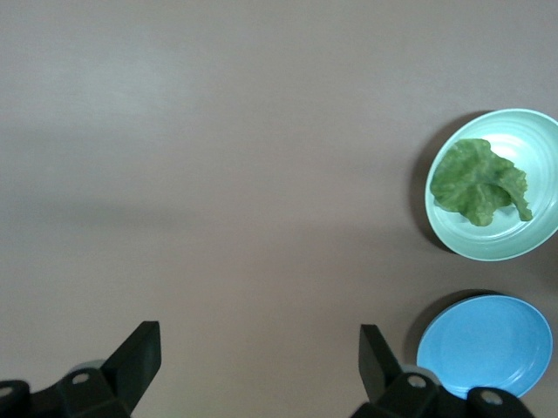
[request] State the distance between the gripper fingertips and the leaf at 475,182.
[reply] 382 mm
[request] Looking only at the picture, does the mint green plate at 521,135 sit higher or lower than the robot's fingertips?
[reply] higher
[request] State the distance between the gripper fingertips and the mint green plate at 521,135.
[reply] 448 mm
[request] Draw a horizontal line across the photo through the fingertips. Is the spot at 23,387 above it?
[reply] no
